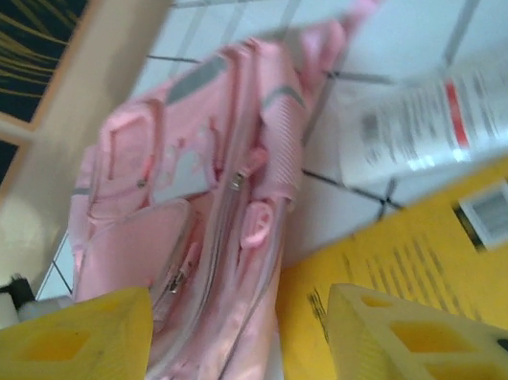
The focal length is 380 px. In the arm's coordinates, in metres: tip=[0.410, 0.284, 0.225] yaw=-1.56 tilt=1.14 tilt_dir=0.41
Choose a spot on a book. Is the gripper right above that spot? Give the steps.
Book: pixel (404, 257)
Going straight down, the gripper lands at: (463, 348)
Offset right in the picture ~ -0.015 m
Offset up in the picture ~ 0.055 m
Picture right, in the arm's axes = (cos(yaw), sin(yaw)) = (cos(-1.56), sin(-1.56)) = (0.011, -1.000)
Picture up, in the arm's axes = (-sin(yaw), cos(yaw)) = (1.000, 0.011)
Move = offset right * picture right + offset up * picture up = -0.015 * (0.011, -1.000) + 0.055 * (1.000, 0.011) = (0.055, 0.016) m
Target = tip + move = (0.410, 0.284) + (0.055, 0.016) = (0.465, 0.300) m
Distance to move = sqrt(0.055**2 + 0.016**2) = 0.057 m
Lined up (within 0.02 m)? 0.057 >= 0.02, so no
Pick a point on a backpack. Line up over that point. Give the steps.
Backpack: pixel (201, 218)
Going straight down, the gripper lands at: (463, 348)
Offset right in the picture ~ -0.168 m
Offset up in the picture ~ 0.116 m
Picture right, in the arm's axes = (cos(yaw), sin(yaw)) = (cos(-1.56), sin(-1.56)) = (0.011, -1.000)
Picture up, in the arm's axes = (-sin(yaw), cos(yaw)) = (1.000, 0.011)
Move = offset right * picture right + offset up * picture up = -0.168 * (0.011, -1.000) + 0.116 * (1.000, 0.011) = (0.114, 0.169) m
Target = tip + move = (0.410, 0.284) + (0.114, 0.169) = (0.524, 0.453) m
Distance to move = sqrt(0.114**2 + 0.169**2) = 0.204 m
Lined up before the move (within 0.02 m)? 0.204 >= 0.02, so no
